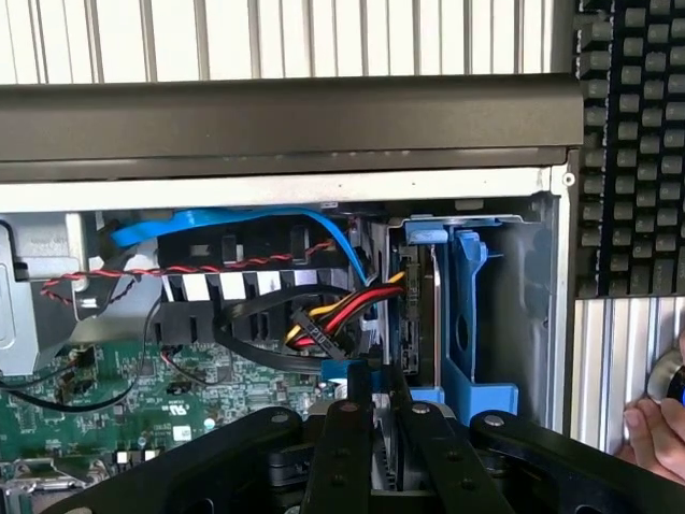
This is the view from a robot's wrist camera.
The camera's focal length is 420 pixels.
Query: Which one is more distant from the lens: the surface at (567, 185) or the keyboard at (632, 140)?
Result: It would be the keyboard at (632, 140).
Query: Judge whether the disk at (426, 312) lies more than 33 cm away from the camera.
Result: Nope
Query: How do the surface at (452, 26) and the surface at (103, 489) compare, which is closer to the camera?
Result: Pretty sure it's the surface at (103, 489).
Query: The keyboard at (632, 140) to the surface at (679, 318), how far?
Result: Roughly 16.9 cm in a straight line.
